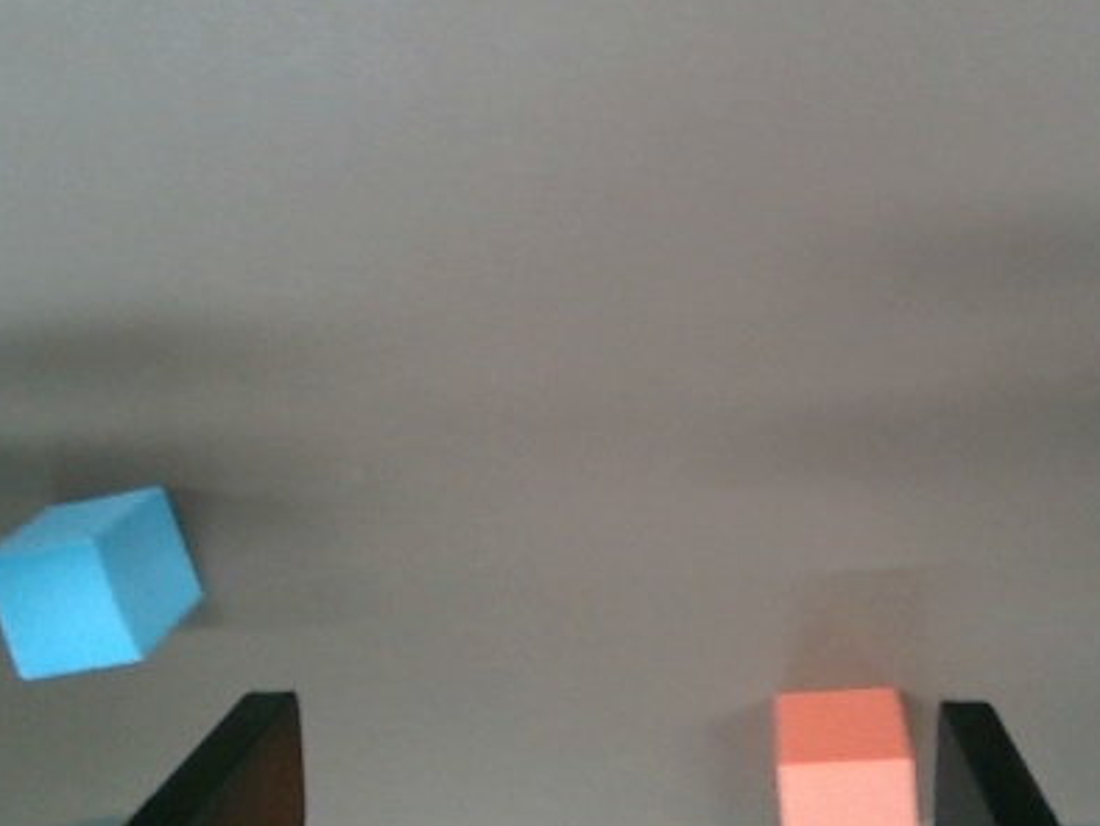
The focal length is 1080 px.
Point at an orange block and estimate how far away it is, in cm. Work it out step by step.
Location: (844, 740)
Opposite edges: (780, 788), (914, 780)
Size in the image = sqrt((914 - 780)^2 + (788 - 780)^2) = 134 px
Physical size: about 6.1 cm
Depth = focal length * physical size / size in the image = 1080 * 6.1 / 134 = 49.2 cm
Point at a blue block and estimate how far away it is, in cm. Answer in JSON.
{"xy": [93, 581], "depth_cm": 47.7}
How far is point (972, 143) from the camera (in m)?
0.473
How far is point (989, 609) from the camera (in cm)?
53.2
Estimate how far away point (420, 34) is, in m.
0.469
